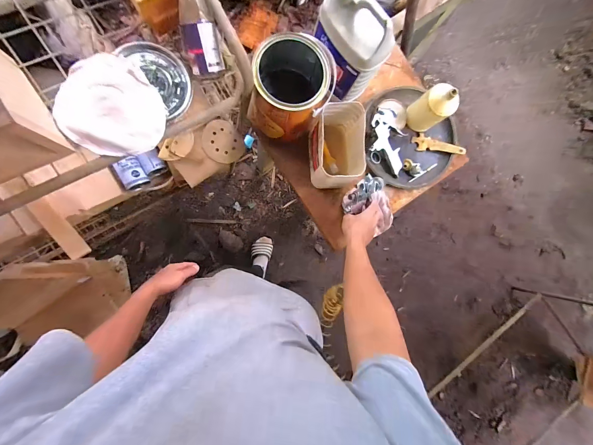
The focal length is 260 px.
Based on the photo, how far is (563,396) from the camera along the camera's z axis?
165.0cm

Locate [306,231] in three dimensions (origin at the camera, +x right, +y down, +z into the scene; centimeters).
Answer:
(5.9, 5.6, 154.6)

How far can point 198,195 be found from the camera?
1.43 metres

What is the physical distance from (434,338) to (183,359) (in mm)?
1757

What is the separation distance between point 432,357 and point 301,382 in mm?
1657

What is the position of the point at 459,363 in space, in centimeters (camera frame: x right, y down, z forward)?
(95.0, 82.1, 151.2)

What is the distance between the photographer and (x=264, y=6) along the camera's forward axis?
152.2 cm

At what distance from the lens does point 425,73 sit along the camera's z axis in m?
1.81

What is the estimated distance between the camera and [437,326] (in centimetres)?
162.6

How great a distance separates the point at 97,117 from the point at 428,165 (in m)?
0.83

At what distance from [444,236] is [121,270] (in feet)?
6.11

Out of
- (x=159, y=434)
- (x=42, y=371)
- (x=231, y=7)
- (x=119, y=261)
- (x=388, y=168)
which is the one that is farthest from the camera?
(x=231, y=7)

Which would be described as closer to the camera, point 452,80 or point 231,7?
point 231,7

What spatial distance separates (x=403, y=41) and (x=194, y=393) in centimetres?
106.9

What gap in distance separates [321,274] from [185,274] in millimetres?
1015

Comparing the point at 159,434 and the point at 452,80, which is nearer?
the point at 159,434

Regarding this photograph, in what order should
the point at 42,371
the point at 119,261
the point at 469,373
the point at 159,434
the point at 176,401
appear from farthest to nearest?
the point at 469,373, the point at 119,261, the point at 42,371, the point at 176,401, the point at 159,434

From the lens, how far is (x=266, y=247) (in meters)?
1.48

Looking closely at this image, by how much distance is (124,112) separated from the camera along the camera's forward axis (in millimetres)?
493

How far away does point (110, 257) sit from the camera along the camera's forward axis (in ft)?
4.39

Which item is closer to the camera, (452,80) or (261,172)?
(261,172)

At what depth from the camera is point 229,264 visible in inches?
55.04

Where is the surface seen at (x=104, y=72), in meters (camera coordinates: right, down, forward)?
(-0.355, -0.278, 0.480)
